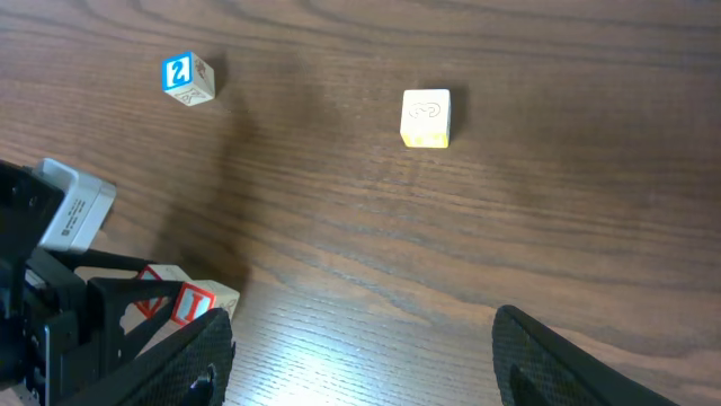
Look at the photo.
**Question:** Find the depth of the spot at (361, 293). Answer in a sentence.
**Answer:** That's 26 centimetres.

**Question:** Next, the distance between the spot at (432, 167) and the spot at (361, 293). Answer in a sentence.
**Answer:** They're about 10 centimetres apart.

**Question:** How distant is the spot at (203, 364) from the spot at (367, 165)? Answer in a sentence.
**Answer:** They're about 21 centimetres apart.

